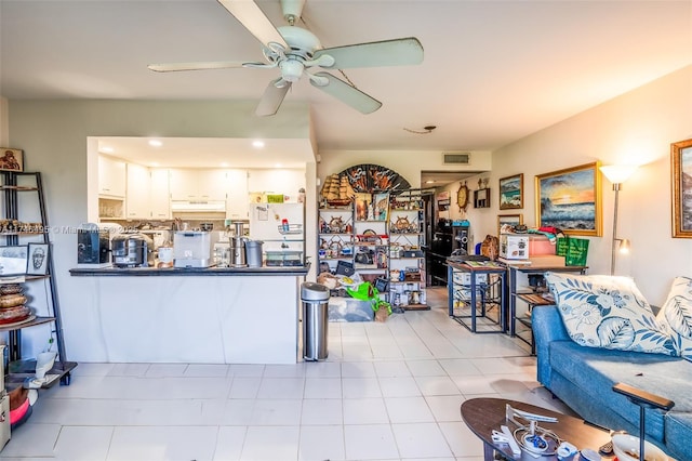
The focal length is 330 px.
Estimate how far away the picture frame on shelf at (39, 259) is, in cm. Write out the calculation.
Edge pixels: (38, 243), (37, 275)
Real size ≈ 28.8 cm
Size in pixels = √((38 - 37)² + (275 - 243)²) = 32 px
Depth = focal length · real size / size in pixels = 330 · 28.8 / 32 = 297.0 cm
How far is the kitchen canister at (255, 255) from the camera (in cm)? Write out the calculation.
Edge pixels: (254, 239), (253, 267)
Real size ≈ 26.6 cm
Size in pixels = √((254 - 253)² + (267 - 239)²) = 28 px
Depth = focal length · real size / size in pixels = 330 · 26.6 / 28 = 313.5 cm
